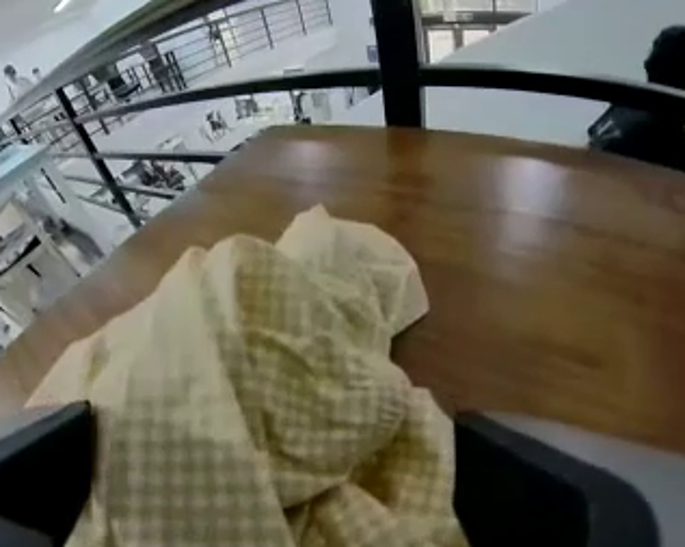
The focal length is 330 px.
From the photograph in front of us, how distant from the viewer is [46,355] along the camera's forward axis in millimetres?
228

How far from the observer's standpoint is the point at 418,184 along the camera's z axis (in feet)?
1.08

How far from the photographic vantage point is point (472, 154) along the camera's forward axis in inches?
14.04

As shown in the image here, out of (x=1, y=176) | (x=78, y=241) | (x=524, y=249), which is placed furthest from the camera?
(x=78, y=241)

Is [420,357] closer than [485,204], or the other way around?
[420,357]

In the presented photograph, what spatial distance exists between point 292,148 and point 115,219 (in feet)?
6.00

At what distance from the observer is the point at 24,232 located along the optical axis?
3.479 ft

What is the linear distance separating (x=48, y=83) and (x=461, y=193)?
1.52m

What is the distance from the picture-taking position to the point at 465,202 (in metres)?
0.30

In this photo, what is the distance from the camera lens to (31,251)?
102.3 centimetres

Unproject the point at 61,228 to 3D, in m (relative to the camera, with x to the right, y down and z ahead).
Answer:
(-2.143, -0.343, 1.917)

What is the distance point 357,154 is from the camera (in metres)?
0.40

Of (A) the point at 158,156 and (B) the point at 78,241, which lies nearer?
(A) the point at 158,156

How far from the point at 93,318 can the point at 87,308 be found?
2.6cm

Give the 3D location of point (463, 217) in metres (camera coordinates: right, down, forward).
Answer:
(0.107, -0.048, 0.286)

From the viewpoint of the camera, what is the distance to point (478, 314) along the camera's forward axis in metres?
0.22

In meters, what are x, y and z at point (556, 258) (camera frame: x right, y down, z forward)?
(0.164, -0.010, 0.239)

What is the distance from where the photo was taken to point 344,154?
15.76 inches

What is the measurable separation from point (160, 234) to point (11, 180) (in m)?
1.28

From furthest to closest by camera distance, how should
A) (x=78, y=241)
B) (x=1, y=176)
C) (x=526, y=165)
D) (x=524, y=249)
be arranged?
(x=78, y=241) → (x=1, y=176) → (x=526, y=165) → (x=524, y=249)

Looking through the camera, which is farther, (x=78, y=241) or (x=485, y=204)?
(x=78, y=241)

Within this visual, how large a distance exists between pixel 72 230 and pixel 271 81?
2247mm

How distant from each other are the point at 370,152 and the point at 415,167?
6.9 cm
